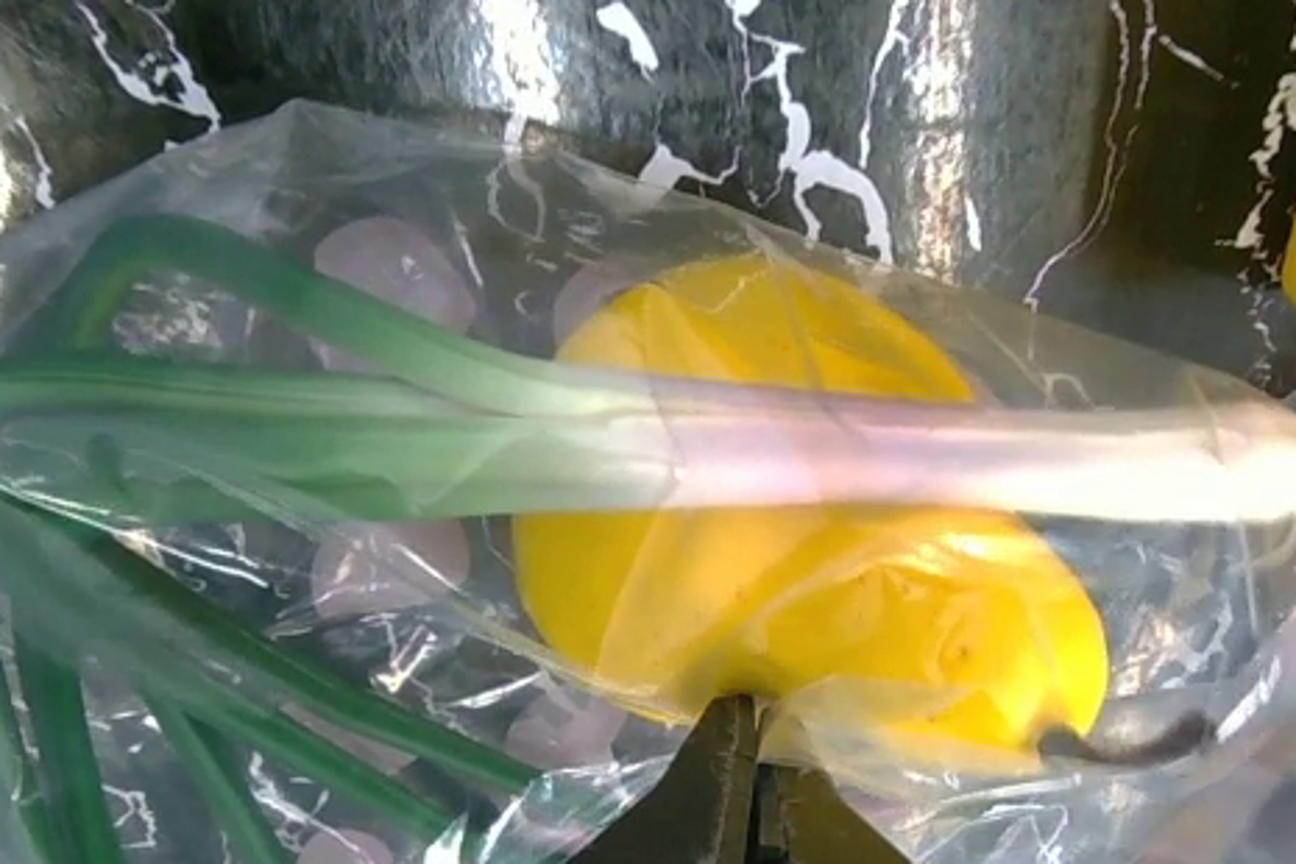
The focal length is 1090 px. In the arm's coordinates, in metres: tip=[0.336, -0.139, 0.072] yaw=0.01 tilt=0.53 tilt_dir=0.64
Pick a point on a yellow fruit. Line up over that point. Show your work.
Yellow fruit: at (932, 625)
Going straight down, the gripper lands at: (622, 532)
Error right in the image ≈ 0.015 m
Error up in the image ≈ 0.024 m, after correcting for the viewing angle (in raw pixels, the point is below the landing spot)
Image right, in the arm's axes = (cos(yaw), sin(yaw)) = (cos(0.01), sin(0.01)) = (1.000, 0.010)
Image up, in the arm's axes = (-sin(yaw), cos(yaw)) = (-0.010, 1.000)
Move = error right × image right + error up × image up = 0.015 × (1.000, 0.010) + 0.024 × (-0.010, 1.000) = (0.015, 0.024) m
Target = tip + move = (0.336, -0.139) + (0.015, 0.024) = (0.351, -0.115) m
Length of the move = √(0.015² + 0.024²) = 0.028 m
Lined up already (within 0.02 m)? 0.028 ≥ 0.02, so no
